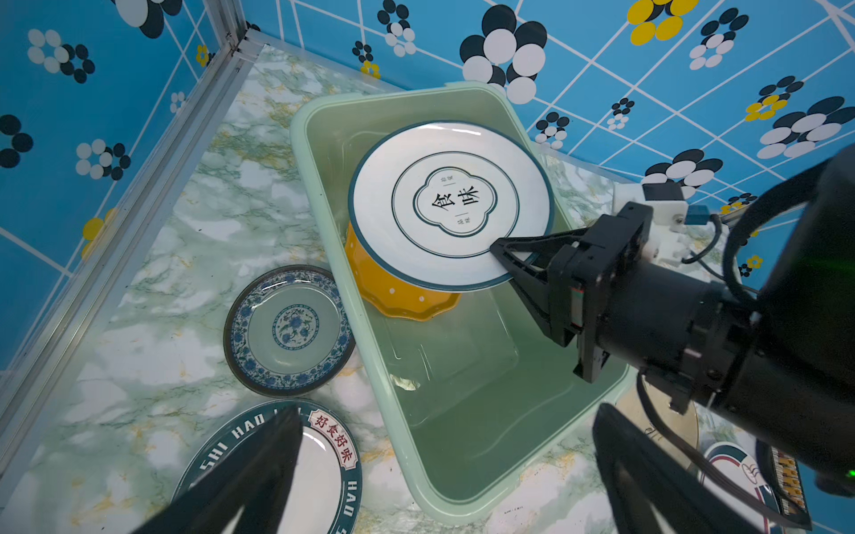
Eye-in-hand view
[request] distance from fingertips to the small blue patterned plate seen at (287, 331)?
[reply] 0.356 m
